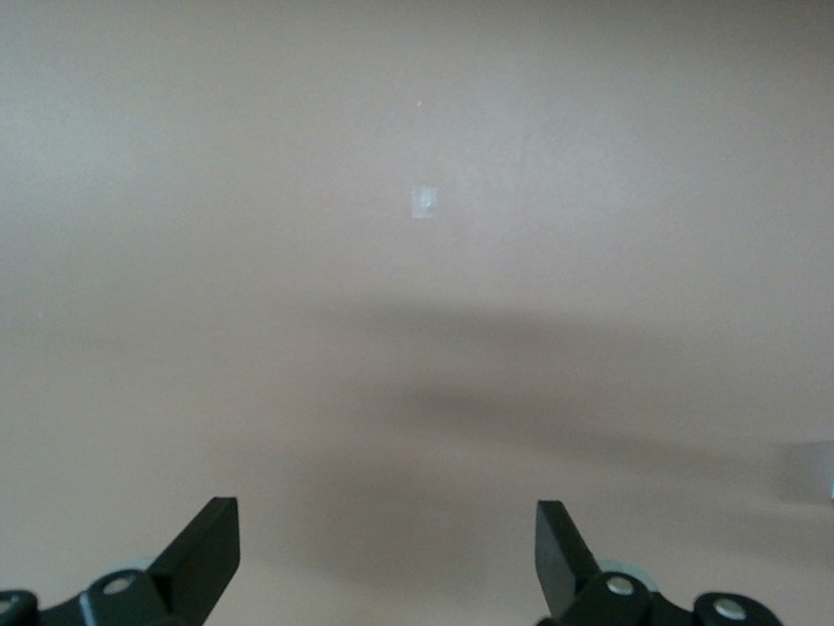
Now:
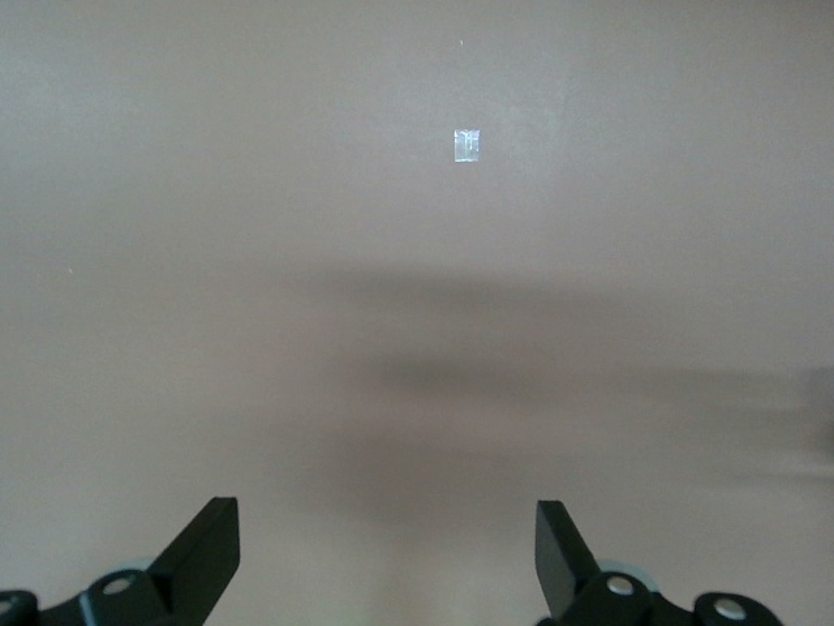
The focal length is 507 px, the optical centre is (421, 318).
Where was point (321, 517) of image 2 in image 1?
[277, 572]
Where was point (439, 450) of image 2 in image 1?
[397, 508]
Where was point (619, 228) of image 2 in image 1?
[577, 287]
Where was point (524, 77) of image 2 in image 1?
[480, 137]
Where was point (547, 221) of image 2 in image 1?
[505, 278]
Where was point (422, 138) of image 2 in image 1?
[381, 194]
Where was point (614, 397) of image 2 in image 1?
[576, 459]
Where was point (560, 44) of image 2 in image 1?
[515, 107]
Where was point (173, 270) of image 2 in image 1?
[140, 316]
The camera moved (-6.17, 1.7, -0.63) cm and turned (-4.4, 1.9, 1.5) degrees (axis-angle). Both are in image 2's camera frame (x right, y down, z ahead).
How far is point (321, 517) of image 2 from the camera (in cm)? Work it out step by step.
In image 1: (277, 572)
Lens distortion: small
With the camera's turn undone = (277, 572) rotated by (4.4, -1.9, -1.5) degrees = (270, 531)
Shift in x = 270 − 321 = -51 px
Pixels from centre = 270 − 421 = -151 px
Depth = (focal length × move right − pixels from centre × move ahead) / shift = (507 × (-6.17) − (-151) × (-0.63)) / (-51) = (-3128.19 − 95.13) / (-51) = -3223.32 / (-51) = 63.2 cm
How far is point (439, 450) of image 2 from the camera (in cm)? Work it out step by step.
In image 1: (397, 508)
Lens distortion: small
With the camera's turn undone = (397, 508) rotated by (4.4, -1.9, -1.5) degrees = (385, 466)
Shift in x = 385 − 439 = -54 px
Pixels from centre = 385 − 421 = -36 px
Depth = (focal length × move right − pixels from centre × move ahead) / shift = (507 × (-6.17) − (-36) × (-0.63)) / (-54) = (-3128.19 − 22.68) / (-54) = -3150.87 / (-54) = 58.3 cm
